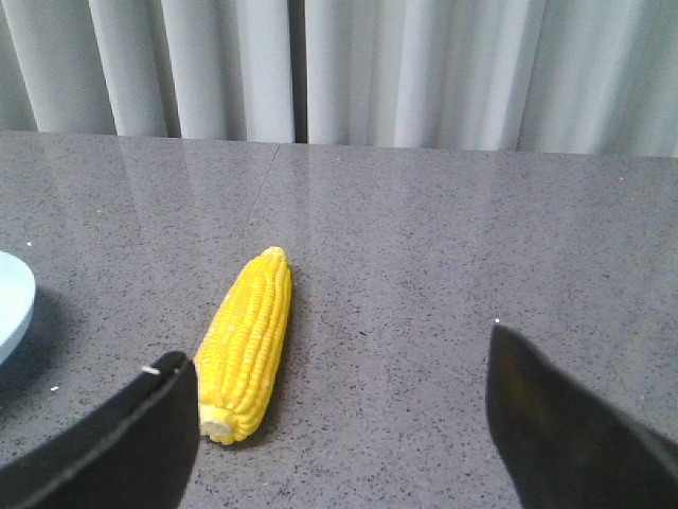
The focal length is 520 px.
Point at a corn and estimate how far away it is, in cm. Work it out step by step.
Location: (238, 352)
Opposite edges: (207, 334), (279, 352)
Apparent size = √((279 - 207)² + (352 - 334)²) = 74 px
True size ≈ 4.8 cm
Distance = focal length · true size / apparent size = 520 · 4.8 / 74 = 33.7 cm
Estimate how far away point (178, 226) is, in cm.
52.3
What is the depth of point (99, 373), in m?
0.360
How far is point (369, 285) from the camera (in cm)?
44.6
